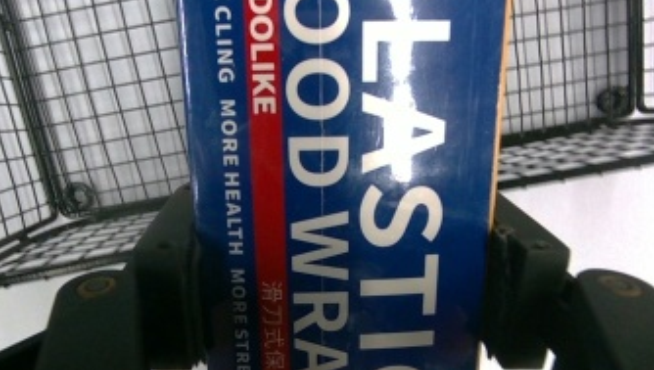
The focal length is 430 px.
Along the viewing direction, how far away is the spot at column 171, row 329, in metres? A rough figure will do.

Depth: 0.07 metres.

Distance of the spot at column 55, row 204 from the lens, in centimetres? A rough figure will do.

It's roughly 21 centimetres from the lens.

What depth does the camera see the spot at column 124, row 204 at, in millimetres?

It's 214 millimetres away.

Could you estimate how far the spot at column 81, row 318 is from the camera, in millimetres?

About 60 millimetres.

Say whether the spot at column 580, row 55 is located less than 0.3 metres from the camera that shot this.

Yes

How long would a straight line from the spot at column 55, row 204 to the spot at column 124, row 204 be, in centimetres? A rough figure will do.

Straight line: 3 centimetres.

